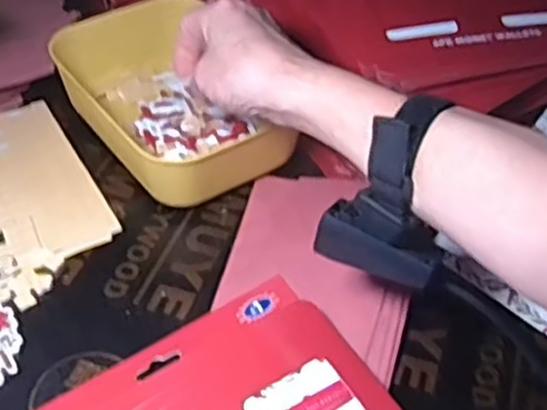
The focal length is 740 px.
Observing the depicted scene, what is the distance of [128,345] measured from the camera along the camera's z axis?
0.464 meters

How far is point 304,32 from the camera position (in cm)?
57.4

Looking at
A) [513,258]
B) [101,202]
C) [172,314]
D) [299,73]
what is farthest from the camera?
[101,202]

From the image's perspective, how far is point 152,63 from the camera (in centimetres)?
64.5

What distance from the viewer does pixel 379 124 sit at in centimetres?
37.9

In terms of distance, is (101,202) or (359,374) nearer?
(359,374)

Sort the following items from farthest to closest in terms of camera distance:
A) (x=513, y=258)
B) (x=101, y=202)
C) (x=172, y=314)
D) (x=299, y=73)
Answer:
(x=101, y=202)
(x=172, y=314)
(x=299, y=73)
(x=513, y=258)

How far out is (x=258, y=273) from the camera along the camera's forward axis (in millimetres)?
497

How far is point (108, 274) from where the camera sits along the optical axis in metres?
0.504

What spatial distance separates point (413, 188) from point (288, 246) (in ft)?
0.493

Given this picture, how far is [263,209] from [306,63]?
0.146 meters

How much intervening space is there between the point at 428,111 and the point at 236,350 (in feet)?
0.596

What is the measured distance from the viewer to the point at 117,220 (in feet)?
1.742

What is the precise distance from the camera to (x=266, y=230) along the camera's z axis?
527 mm

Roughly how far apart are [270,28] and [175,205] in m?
0.151

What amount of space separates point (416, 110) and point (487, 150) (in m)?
0.051

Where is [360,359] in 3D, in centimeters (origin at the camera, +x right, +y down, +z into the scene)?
(5.3, 9.3, 44.2)

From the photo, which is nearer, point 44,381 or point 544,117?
point 44,381

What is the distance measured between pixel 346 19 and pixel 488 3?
12.4 cm

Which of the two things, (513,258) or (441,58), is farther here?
(441,58)

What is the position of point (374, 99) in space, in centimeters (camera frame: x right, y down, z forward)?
(5.5, -5.7, 39.8)

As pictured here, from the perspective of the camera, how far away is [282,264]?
500mm

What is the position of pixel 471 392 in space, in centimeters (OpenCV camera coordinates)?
(12.2, 11.5, 44.5)
